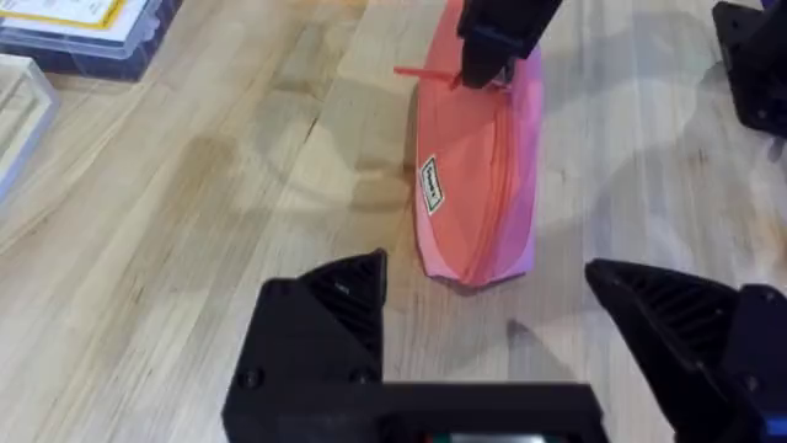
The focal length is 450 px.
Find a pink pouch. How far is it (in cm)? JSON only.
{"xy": [480, 124], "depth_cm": 27.4}
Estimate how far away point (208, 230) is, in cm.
31.1
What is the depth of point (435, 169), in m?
0.30
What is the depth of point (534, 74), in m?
0.30
